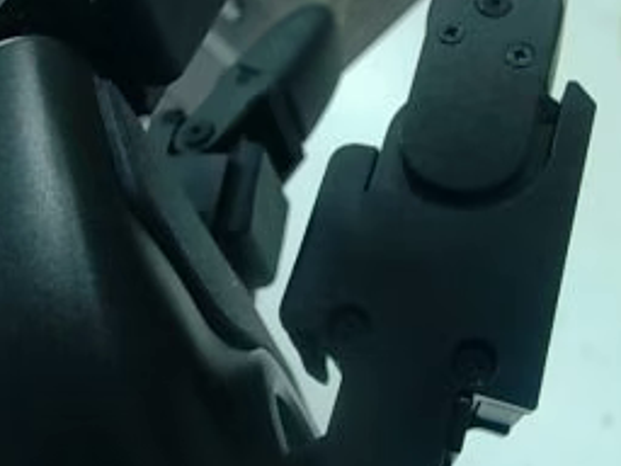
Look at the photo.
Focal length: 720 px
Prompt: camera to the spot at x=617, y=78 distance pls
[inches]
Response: 14 in

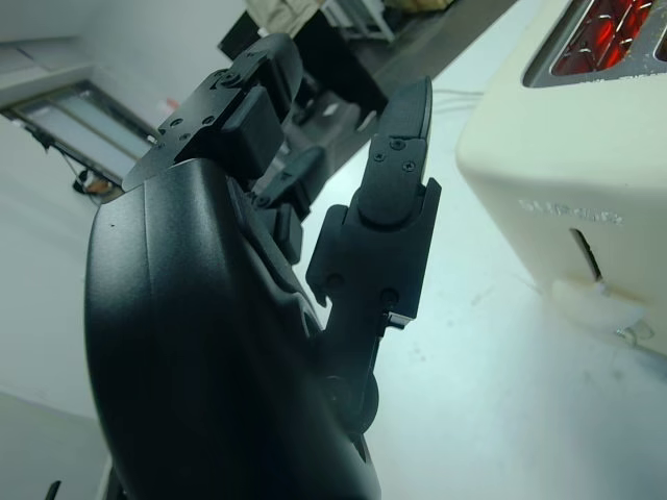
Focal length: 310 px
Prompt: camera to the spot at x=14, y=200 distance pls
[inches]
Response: 76 in

